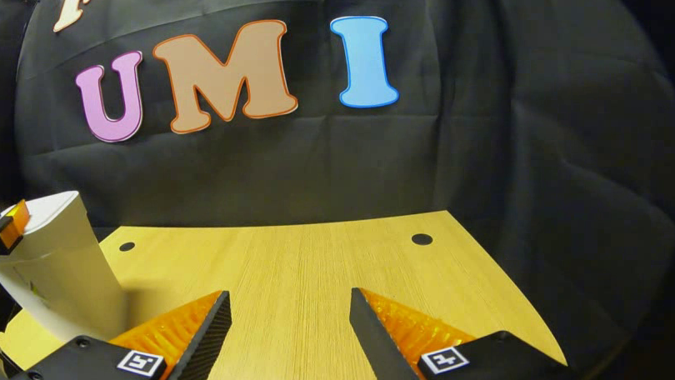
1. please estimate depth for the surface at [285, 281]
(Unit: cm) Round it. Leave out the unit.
55
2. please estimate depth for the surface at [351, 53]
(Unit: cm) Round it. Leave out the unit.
66
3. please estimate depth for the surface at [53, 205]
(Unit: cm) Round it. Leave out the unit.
26
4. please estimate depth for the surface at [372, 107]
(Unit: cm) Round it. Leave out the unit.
72
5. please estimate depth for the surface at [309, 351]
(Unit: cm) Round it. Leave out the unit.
37
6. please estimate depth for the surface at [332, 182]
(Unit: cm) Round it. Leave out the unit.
79
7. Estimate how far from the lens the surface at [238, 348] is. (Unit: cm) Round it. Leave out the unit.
36
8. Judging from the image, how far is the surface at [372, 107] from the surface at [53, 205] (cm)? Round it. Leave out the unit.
78
